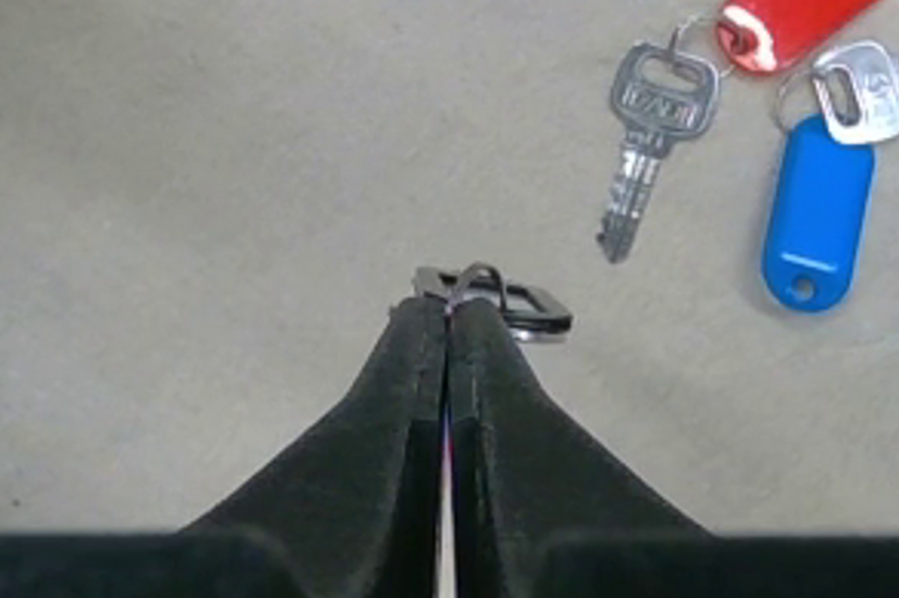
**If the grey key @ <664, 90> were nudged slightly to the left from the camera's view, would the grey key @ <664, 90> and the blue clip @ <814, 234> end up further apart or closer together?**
further apart

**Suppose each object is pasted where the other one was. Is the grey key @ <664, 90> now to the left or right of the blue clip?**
right

